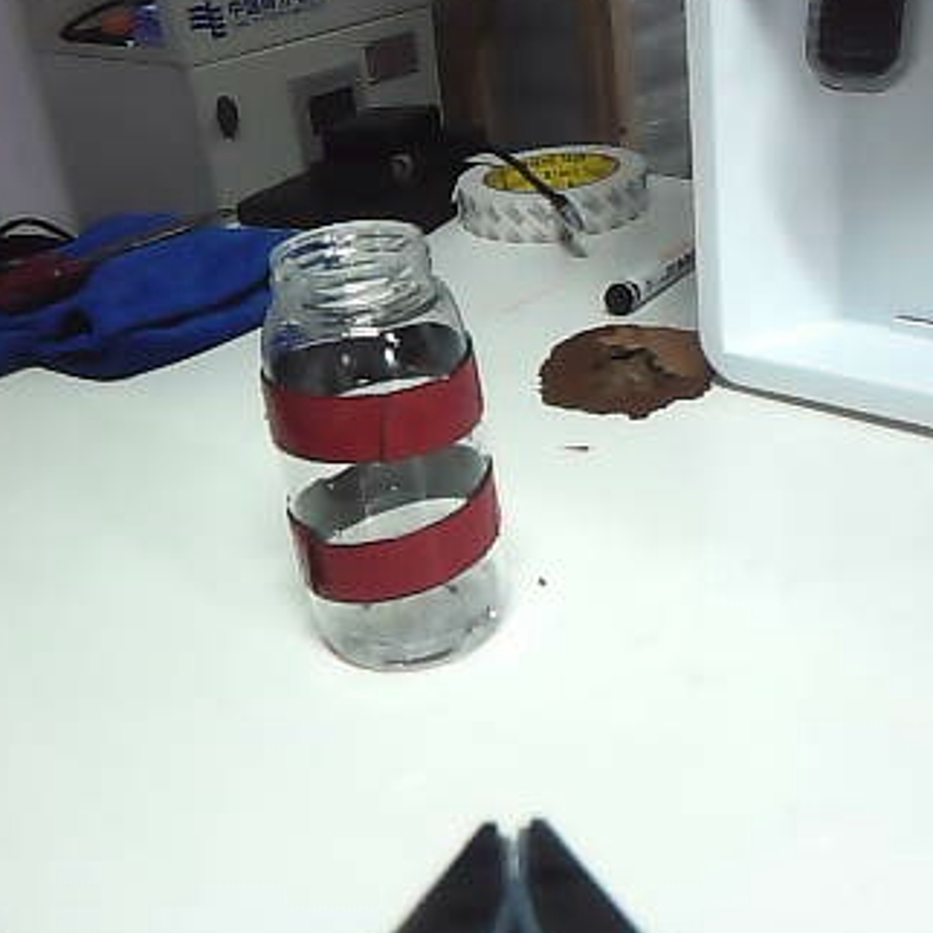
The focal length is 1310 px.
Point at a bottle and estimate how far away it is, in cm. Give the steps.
Position in the image: (366, 346)
Edges: (344, 223), (418, 666)
Size in the image = √((418 − 344)² + (666 − 223)²) = 449 px
Real size ≈ 13.4 cm
Distance = focal length × real size / size in the image = 1310 × 13.4 / 449 = 39.1 cm
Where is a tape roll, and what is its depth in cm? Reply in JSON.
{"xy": [604, 181], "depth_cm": 77.6}
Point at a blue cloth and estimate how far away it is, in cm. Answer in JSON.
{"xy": [178, 296], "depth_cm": 66.7}
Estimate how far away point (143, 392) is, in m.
0.635
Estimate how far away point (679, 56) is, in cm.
225.4
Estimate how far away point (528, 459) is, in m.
0.522
